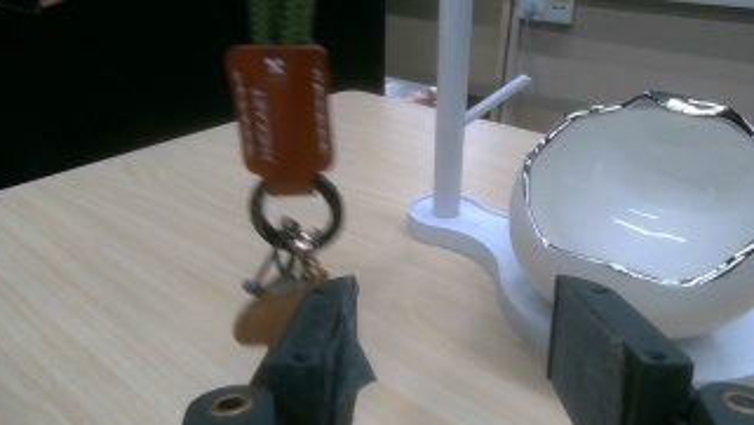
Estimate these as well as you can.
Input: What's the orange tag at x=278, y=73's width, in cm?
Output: 2.3 cm
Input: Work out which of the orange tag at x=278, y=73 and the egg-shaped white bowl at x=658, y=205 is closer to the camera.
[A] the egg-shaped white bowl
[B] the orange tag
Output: [B] the orange tag
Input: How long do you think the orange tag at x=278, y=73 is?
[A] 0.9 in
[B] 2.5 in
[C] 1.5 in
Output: [C] 1.5 in
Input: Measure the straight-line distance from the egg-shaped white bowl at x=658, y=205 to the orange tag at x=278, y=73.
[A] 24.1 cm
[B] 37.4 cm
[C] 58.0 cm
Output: [A] 24.1 cm
